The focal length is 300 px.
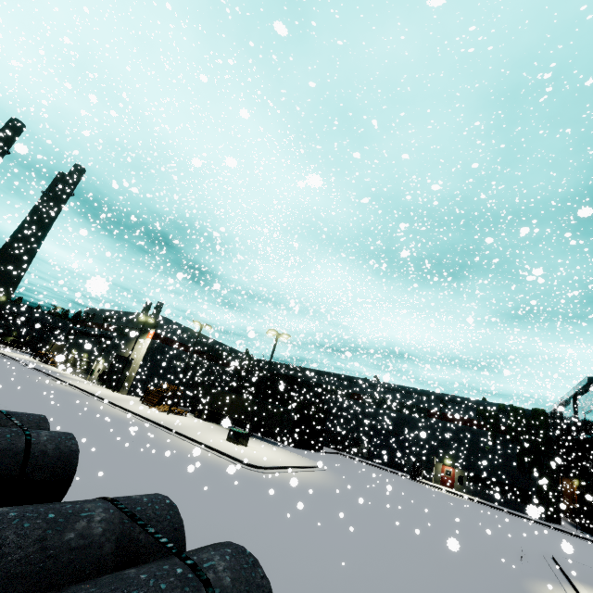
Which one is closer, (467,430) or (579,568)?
(579,568)

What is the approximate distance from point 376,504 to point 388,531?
5.04 meters

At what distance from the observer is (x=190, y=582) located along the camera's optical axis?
158cm

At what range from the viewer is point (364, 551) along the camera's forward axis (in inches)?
433

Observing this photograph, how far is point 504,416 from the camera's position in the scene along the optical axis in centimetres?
3591

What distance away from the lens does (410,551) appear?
12312 mm

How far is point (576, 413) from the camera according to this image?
131ft

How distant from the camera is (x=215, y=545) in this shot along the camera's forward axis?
203 centimetres

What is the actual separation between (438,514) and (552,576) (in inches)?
284

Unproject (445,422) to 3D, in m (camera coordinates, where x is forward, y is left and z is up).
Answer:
(38.56, -19.34, -16.33)

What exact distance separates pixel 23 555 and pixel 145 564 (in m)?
0.61

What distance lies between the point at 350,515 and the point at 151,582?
55.3 ft

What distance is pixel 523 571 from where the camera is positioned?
13.9 metres

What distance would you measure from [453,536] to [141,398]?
32988 millimetres

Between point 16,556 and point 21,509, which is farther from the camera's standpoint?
point 21,509

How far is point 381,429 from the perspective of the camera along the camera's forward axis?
139 ft

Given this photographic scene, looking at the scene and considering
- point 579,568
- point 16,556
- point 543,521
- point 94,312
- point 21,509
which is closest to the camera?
point 16,556

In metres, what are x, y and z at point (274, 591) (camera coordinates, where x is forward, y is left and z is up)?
(7.16, 0.53, -7.13)

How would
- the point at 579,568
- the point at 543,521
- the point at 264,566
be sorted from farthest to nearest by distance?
the point at 543,521, the point at 579,568, the point at 264,566

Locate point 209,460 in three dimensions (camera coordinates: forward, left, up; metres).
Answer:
(17.81, 5.20, -9.88)

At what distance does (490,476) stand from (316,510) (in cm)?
3120

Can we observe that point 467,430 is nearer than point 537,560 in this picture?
No

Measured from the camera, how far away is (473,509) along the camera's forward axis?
27.5 metres
